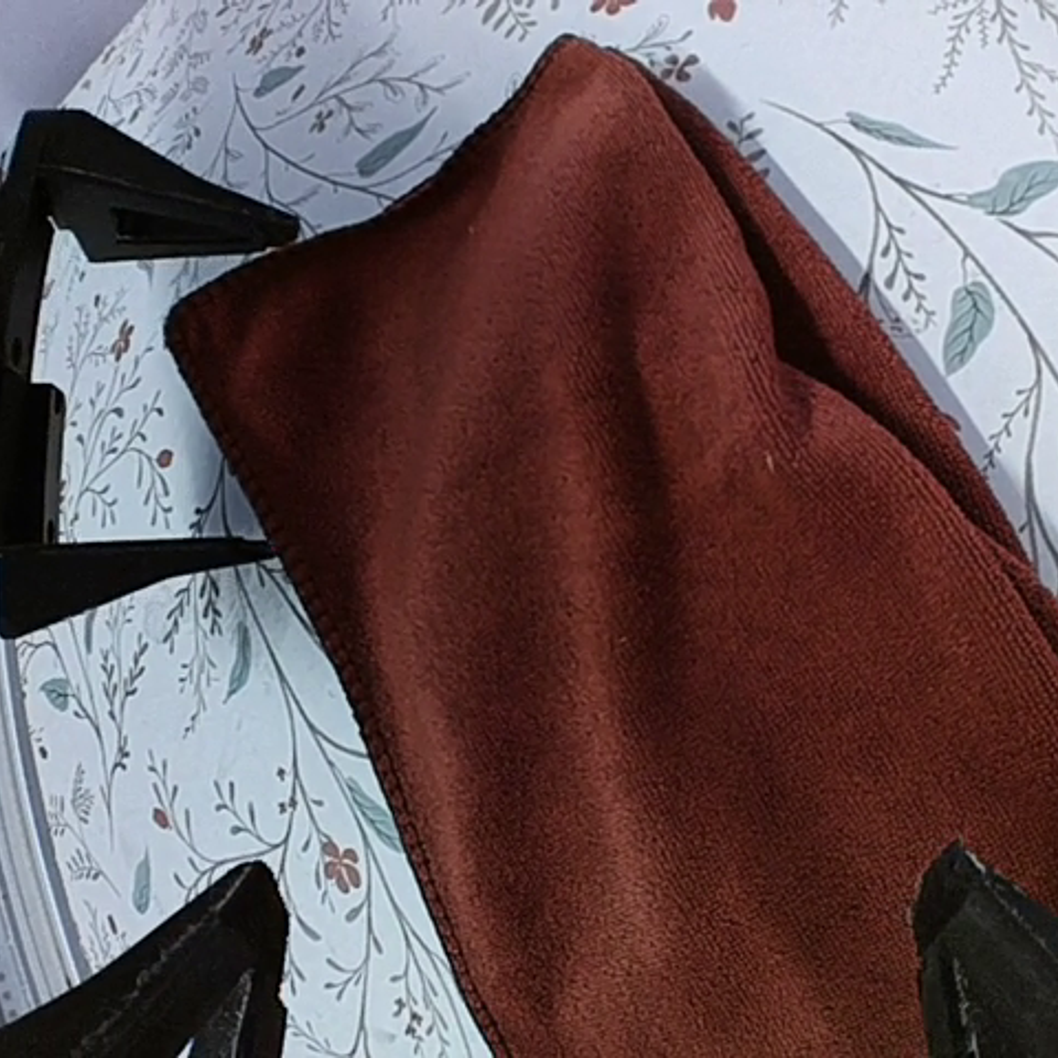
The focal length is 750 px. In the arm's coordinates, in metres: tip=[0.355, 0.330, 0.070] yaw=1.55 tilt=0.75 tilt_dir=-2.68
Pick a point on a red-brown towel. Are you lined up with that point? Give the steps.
Red-brown towel: at (693, 633)
Where the gripper would land if lowered vertically: (701, 837)
Offset right in the picture ≈ -0.001 m
Offset up in the picture ≈ 0.041 m
Picture right, in the arm's axes = (cos(yaw), sin(yaw)) = (cos(1.55), sin(1.55)) = (0.021, 1.000)
Picture up, in the arm's axes = (-sin(yaw), cos(yaw)) = (-1.000, 0.021)
Move = offset right × picture right + offset up × picture up = -0.001 × (0.021, 1.000) + 0.041 × (-1.000, 0.021) = (-0.041, 0.000) m
New position = tip + move = (0.355, 0.330) + (-0.041, 0.000) = (0.314, 0.330) m
Distance to move = √((-0.041)² + 0.000²) = 0.041 m
Lined up (within 0.02 m)? 0.041 ≥ 0.02, so no
